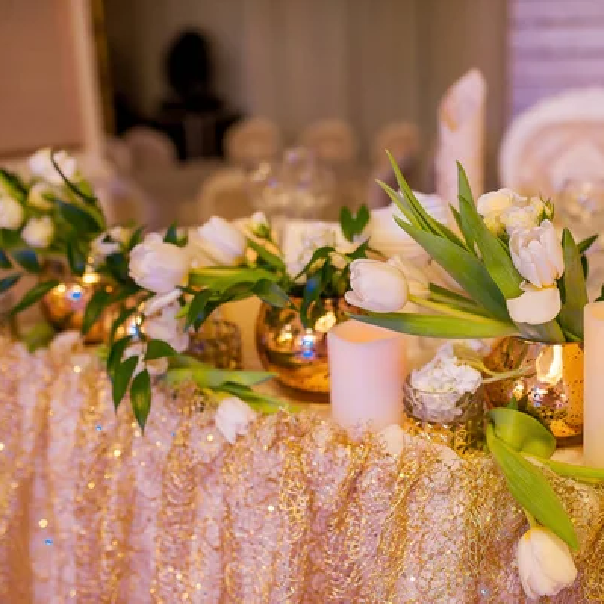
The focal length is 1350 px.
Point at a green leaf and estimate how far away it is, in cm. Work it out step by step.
Position in the image: (439, 326)
Opposite edges: (351, 317), (518, 332)
Span in pixels = sqrt((518 - 351)**2 + (332 - 317)**2) = 168 px
Physical span ~ 14.6 cm
Distance from the camera = focal length * physical span / span in pixels = 1350 * 14.6 / 168 = 117.3 cm
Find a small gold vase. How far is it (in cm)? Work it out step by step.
Position in the image: (541, 383)
Opposite edges: (497, 342), (583, 421)
Span in pixels = sqrt((583 - 497)**2 + (421 - 342)**2) = 117 px
Physical span ~ 10.4 cm
Distance from the camera = focal length * physical span / span in pixels = 1350 * 10.4 / 117 = 120.0 cm
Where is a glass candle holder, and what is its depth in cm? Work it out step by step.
Position in the image: (445, 417)
Opposite edges: (404, 400), (483, 432)
Span in pixels = sqrt((483 - 404)**2 + (432 - 400)**2) = 85 px
Physical span ~ 7.6 cm
Distance from the camera = focal length * physical span / span in pixels = 1350 * 7.6 / 85 = 120.7 cm
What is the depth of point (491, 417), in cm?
120.2
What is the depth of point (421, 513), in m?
1.191
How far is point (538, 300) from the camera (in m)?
1.099
